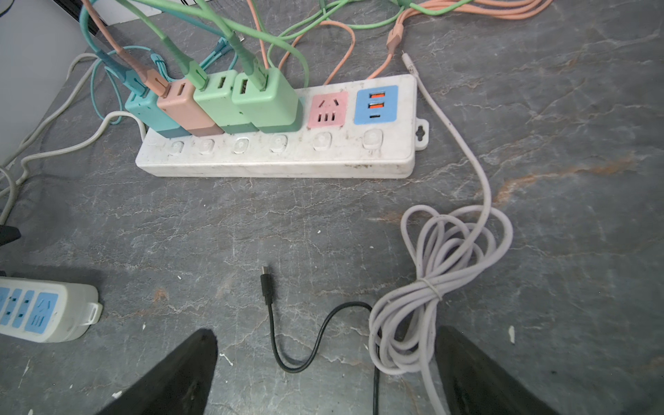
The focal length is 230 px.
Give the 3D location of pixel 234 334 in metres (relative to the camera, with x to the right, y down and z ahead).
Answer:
(-0.076, 0.100, 0.194)

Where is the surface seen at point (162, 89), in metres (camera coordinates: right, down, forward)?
(-0.141, -0.095, 0.202)

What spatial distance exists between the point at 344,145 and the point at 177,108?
5.98 inches

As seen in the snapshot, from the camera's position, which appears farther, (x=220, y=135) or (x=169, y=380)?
(x=220, y=135)

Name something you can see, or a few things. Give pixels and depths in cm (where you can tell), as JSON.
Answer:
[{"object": "long white power strip", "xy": [280, 157], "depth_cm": 20.4}, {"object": "black cable", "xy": [268, 287]}]

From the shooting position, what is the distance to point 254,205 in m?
0.234

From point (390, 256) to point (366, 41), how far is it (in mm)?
224

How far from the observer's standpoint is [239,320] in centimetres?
19.7

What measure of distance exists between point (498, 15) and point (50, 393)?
55.6 cm

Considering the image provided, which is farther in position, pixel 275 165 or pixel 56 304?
pixel 56 304

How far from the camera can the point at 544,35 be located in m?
0.199

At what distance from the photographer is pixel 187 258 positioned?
23.6 cm

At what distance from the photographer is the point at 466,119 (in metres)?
0.196

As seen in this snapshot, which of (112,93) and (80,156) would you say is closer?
(80,156)

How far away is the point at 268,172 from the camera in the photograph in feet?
0.725

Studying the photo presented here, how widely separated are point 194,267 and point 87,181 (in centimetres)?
25.9

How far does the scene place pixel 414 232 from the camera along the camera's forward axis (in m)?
0.179

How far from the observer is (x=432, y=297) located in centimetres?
14.7
